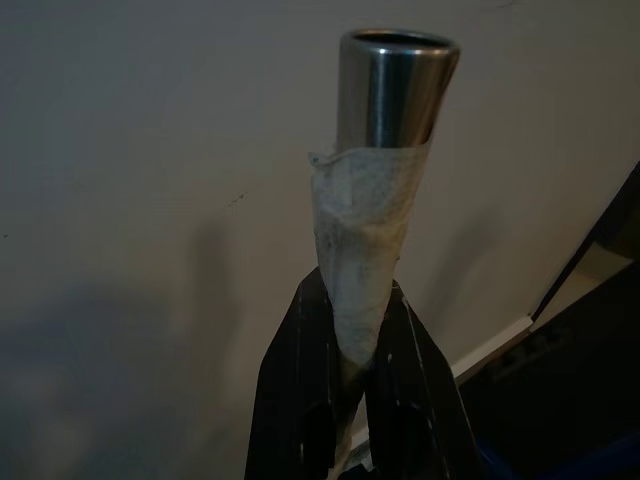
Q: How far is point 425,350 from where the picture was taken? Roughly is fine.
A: approx. 3 inches
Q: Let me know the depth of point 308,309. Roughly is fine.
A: approx. 3 inches
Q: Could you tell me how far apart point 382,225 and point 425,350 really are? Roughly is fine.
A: approx. 1 inch
